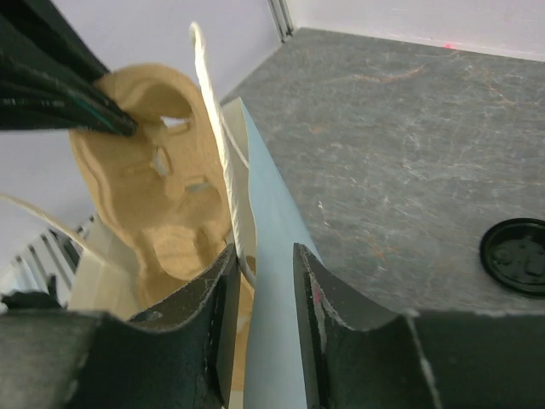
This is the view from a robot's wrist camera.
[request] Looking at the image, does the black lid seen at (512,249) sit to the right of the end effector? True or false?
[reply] True.
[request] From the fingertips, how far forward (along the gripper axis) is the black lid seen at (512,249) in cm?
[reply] 12cm.
